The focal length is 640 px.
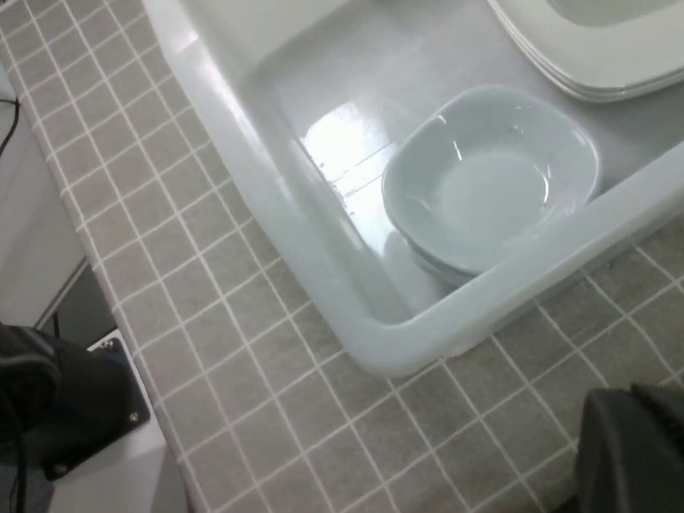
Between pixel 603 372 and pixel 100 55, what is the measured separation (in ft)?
1.864

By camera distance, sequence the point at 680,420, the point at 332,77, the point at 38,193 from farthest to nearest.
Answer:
the point at 38,193, the point at 332,77, the point at 680,420

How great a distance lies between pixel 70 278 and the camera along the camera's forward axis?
0.757m

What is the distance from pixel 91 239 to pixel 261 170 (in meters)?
0.273

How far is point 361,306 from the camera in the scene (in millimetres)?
329

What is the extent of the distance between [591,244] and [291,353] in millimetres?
254

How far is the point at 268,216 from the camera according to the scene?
36.8cm

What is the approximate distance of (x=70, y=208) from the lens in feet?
2.011

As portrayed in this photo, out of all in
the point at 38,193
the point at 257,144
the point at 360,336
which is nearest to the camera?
the point at 360,336

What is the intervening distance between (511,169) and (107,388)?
32.5 cm

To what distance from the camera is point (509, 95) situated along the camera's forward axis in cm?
42.4

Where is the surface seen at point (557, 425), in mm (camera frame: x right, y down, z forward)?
(137, 107, 400)

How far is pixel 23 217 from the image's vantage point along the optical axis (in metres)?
0.817

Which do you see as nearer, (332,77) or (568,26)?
(568,26)

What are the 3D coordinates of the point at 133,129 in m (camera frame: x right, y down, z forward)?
(-0.194, -0.119, 0.627)

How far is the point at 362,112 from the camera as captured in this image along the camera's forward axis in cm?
54.8

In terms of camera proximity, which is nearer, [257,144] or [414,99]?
[257,144]

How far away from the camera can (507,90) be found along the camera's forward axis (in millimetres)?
423

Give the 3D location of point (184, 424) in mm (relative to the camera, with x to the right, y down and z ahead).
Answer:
(-116, 125, 491)

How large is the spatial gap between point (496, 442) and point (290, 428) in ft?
0.479

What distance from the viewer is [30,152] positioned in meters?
0.854

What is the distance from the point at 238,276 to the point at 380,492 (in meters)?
0.204

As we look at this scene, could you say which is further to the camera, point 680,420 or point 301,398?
point 301,398
